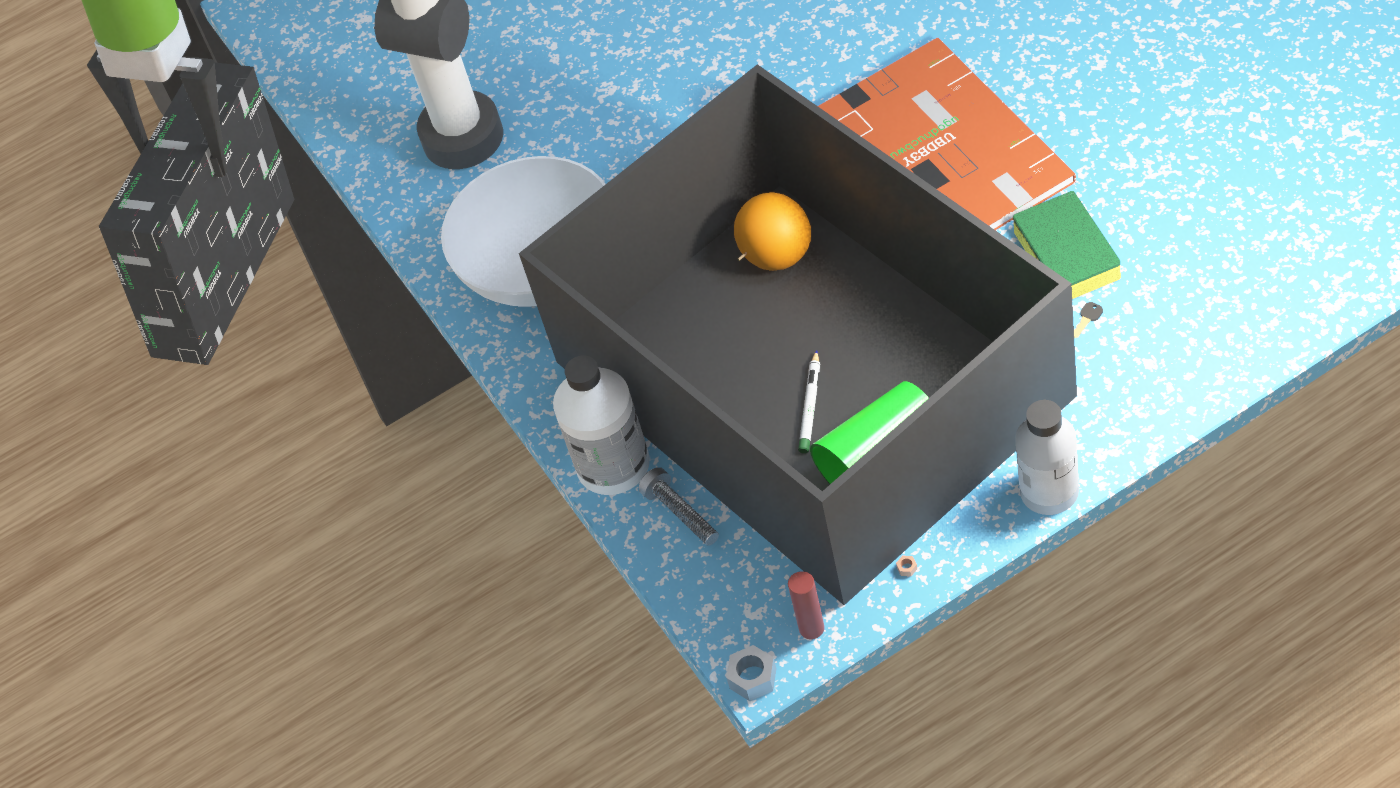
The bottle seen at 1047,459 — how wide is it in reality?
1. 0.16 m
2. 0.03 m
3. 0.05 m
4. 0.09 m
3

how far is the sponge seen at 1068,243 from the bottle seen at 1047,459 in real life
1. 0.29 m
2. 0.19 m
1

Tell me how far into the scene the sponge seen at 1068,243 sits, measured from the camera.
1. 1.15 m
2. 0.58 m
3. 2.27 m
3

